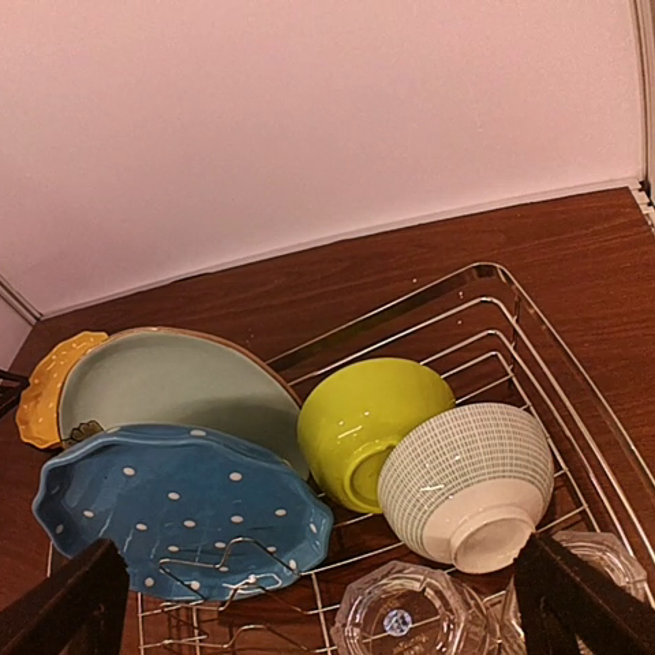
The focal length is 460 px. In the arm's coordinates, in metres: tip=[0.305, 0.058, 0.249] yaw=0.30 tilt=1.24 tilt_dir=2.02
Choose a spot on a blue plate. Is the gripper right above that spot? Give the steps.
Blue plate: pixel (169, 491)
Going straight down, the gripper lands at: (437, 630)
Error right in the picture: about -0.144 m
Error up in the picture: about 0.089 m
Picture right, in the arm's axes = (cos(yaw), sin(yaw)) = (cos(0.30), sin(0.30)) = (0.955, 0.296)
Picture up, in the arm's axes = (-sin(yaw), cos(yaw)) = (-0.296, 0.955)
Move = error right * picture right + error up * picture up = -0.144 * (0.955, 0.296) + 0.089 * (-0.296, 0.955) = (-0.164, 0.042) m
Goal = tip + move = (0.305, 0.058) + (-0.164, 0.042) = (0.141, 0.100) m
Distance to move = sqrt((-0.164)^2 + 0.042^2) = 0.169 m
Lined up (within 0.02 m)? 0.169 >= 0.02, so no
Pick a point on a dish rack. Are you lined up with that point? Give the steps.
Dish rack: pixel (474, 326)
Going straight down, the gripper lands at: (437, 630)
Error right in the picture: about 0.057 m
Error up in the picture: about 0.267 m
Picture right, in the arm's axes = (cos(yaw), sin(yaw)) = (cos(0.30), sin(0.30)) = (0.955, 0.296)
Picture up, in the arm's axes = (-sin(yaw), cos(yaw)) = (-0.296, 0.955)
Move = error right * picture right + error up * picture up = 0.057 * (0.955, 0.296) + 0.267 * (-0.296, 0.955) = (-0.025, 0.272) m
Goal = tip + move = (0.305, 0.058) + (-0.025, 0.272) = (0.280, 0.330) m
Distance to move = sqrt((-0.025)^2 + 0.272^2) = 0.273 m
Lined up (within 0.02 m)? 0.273 >= 0.02, so no
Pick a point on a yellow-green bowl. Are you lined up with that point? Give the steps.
Yellow-green bowl: pixel (355, 416)
Going straight down, the gripper lands at: (437, 630)
Error right in the picture: about -0.031 m
Error up in the picture: about 0.129 m
Picture right, in the arm's axes = (cos(yaw), sin(yaw)) = (cos(0.30), sin(0.30)) = (0.955, 0.296)
Picture up, in the arm's axes = (-sin(yaw), cos(yaw)) = (-0.296, 0.955)
Move = error right * picture right + error up * picture up = -0.031 * (0.955, 0.296) + 0.129 * (-0.296, 0.955) = (-0.068, 0.114) m
Goal = tip + move = (0.305, 0.058) + (-0.068, 0.114) = (0.237, 0.172) m
Distance to move = sqrt((-0.068)^2 + 0.114^2) = 0.133 m
Lined up (within 0.02 m)? 0.133 >= 0.02, so no
